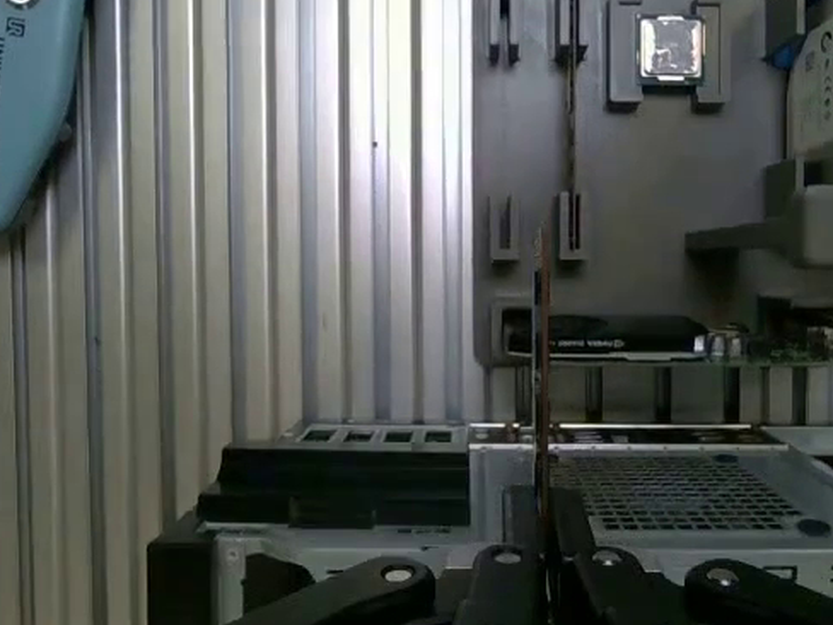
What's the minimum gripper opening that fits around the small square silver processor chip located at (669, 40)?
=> That'd be about 1.3 in.
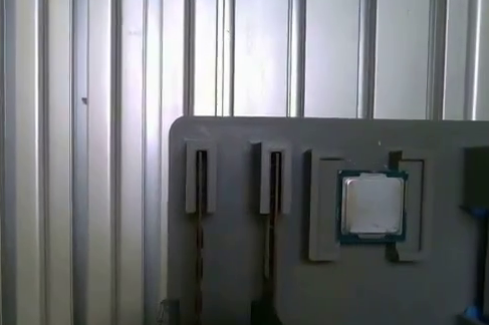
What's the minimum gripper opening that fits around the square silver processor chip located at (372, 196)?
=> That'd be about 1.3 in.
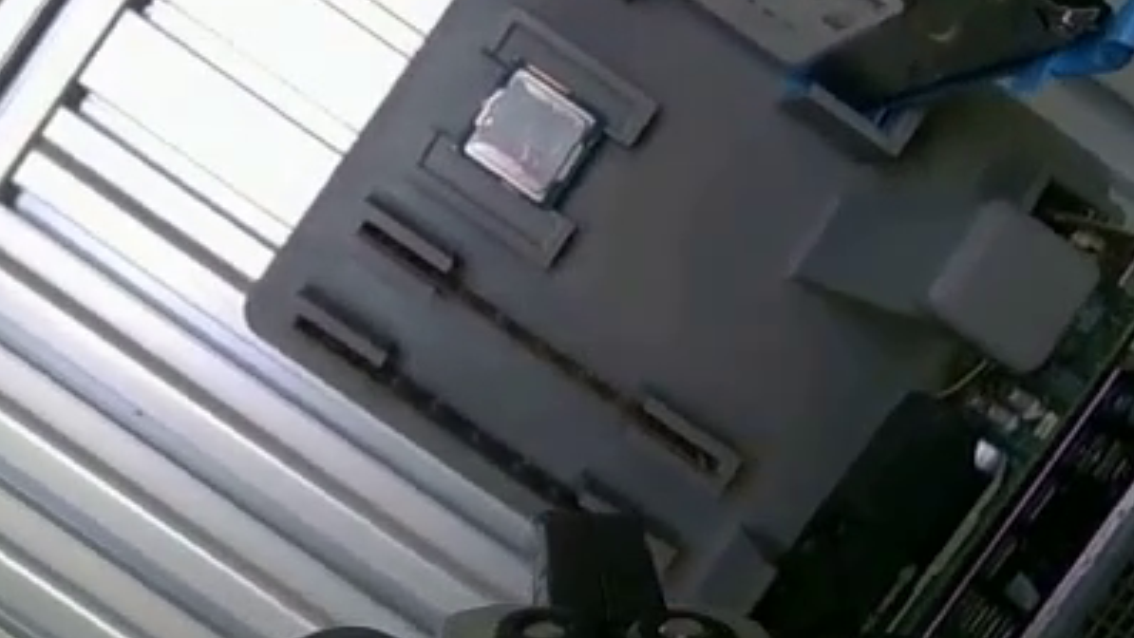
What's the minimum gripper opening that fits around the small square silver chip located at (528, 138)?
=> That'd be about 1.4 in.
